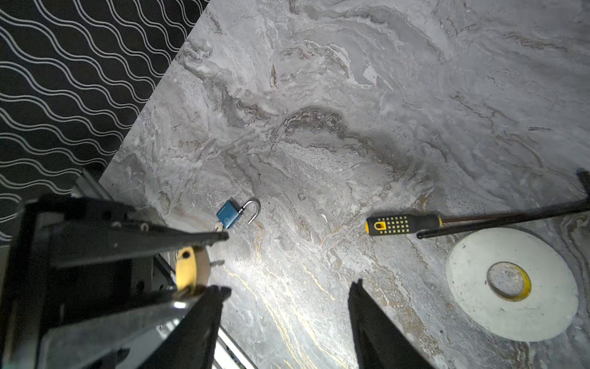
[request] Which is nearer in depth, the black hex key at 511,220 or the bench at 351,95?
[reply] the black hex key
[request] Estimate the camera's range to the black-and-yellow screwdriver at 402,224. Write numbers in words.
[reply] twenty-eight centimetres
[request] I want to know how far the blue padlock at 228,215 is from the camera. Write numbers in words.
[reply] thirty-seven centimetres
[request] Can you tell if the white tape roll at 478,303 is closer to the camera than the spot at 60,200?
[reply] no
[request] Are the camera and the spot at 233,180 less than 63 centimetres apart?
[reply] yes
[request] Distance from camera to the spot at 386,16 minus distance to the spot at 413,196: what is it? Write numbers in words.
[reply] seven centimetres
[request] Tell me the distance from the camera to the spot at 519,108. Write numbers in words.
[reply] twenty-nine centimetres
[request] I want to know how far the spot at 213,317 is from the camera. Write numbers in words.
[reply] eight centimetres
